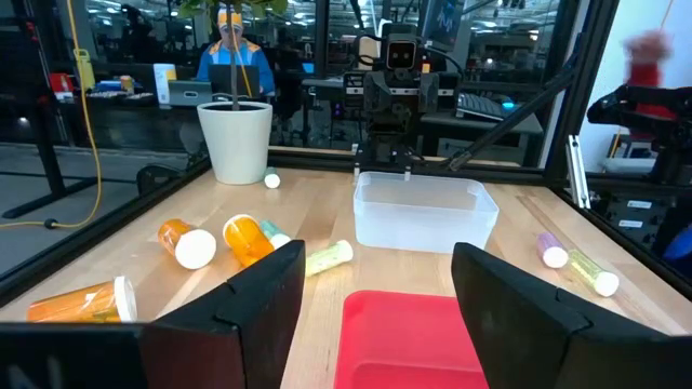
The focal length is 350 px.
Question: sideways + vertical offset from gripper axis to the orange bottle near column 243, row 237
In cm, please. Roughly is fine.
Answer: Left by 14 cm; down by 13 cm

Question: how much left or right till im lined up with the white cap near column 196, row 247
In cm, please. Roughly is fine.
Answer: Left by 19 cm

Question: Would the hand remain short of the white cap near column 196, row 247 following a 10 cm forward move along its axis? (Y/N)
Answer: Y

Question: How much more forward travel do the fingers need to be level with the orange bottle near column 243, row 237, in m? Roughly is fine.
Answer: Roughly 0.28 m

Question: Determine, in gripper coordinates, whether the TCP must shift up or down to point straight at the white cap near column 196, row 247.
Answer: Down

